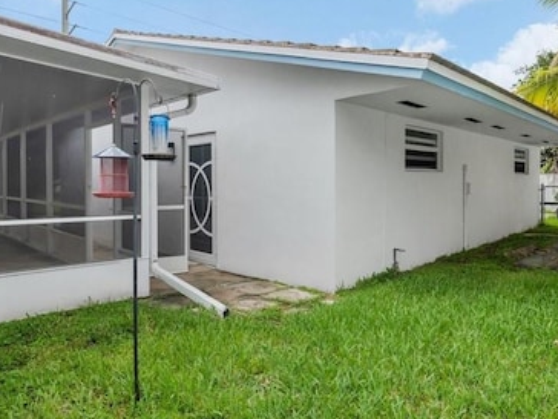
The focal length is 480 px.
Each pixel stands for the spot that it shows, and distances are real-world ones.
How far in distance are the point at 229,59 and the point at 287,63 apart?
63.7 inches

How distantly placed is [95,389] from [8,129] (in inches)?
199

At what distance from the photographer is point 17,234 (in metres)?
5.98

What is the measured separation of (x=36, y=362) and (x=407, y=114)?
21.0 ft

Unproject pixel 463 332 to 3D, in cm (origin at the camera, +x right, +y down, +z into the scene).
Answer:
(175, 115, 460)

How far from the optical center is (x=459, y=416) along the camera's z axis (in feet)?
10.2

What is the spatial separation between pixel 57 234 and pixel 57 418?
3.57m

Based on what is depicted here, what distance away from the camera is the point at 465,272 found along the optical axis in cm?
778

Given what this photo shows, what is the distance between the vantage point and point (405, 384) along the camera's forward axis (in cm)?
355

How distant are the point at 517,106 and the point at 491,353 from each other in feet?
16.3

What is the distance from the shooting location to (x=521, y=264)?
8.81m

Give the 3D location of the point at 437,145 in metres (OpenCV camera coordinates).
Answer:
(3.12, -1.28, 9.33)

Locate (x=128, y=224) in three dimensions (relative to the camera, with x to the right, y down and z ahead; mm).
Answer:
(-2085, 200, 6581)

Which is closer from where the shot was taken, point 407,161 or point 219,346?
point 219,346

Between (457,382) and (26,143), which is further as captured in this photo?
(26,143)

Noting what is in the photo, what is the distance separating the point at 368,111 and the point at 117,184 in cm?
458

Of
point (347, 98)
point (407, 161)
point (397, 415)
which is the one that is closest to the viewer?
point (397, 415)

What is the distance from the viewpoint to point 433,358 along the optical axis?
13.2 feet

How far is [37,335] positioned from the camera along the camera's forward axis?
15.6ft

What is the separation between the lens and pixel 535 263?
29.6 ft

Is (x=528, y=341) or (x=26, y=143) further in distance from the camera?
(x=26, y=143)

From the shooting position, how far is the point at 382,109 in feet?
24.4

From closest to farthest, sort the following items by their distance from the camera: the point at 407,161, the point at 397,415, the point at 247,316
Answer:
1. the point at 397,415
2. the point at 247,316
3. the point at 407,161
